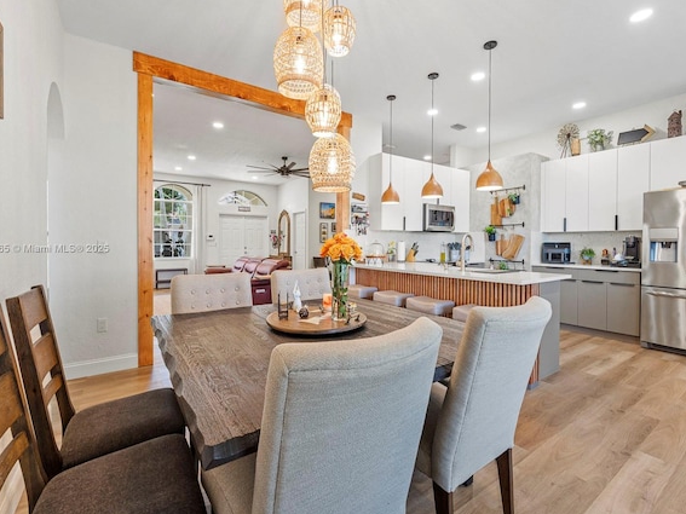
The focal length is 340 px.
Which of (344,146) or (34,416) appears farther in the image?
(344,146)

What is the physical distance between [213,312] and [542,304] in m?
1.83

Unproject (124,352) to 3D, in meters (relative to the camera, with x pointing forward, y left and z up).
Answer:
(3.22, 2.08, -0.90)

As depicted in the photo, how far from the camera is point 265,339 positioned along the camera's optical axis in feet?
5.33

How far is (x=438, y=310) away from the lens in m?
3.31

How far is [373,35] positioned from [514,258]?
3.94m

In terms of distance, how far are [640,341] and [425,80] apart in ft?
12.7

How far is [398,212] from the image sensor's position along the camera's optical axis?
16.6ft

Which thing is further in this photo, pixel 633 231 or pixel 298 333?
pixel 633 231

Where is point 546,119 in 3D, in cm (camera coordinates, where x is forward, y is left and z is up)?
(484, -292, 199)

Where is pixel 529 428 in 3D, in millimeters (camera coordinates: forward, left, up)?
(2245, -1216, -1119)

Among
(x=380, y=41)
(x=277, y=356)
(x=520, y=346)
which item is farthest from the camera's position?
(x=380, y=41)

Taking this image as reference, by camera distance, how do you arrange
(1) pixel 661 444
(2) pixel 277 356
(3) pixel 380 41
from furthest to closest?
(3) pixel 380 41 → (1) pixel 661 444 → (2) pixel 277 356

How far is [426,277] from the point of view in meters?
3.91

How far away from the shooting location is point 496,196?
5.60 meters

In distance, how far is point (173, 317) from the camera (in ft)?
6.64

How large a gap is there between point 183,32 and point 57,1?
865 mm

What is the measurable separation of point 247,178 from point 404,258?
5920 millimetres

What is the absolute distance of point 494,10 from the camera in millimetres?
2572

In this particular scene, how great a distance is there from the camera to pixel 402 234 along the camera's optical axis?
5557mm

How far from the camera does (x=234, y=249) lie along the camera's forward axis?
9947 mm

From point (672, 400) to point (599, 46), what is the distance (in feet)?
9.99

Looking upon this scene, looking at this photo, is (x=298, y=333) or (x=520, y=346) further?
(x=298, y=333)
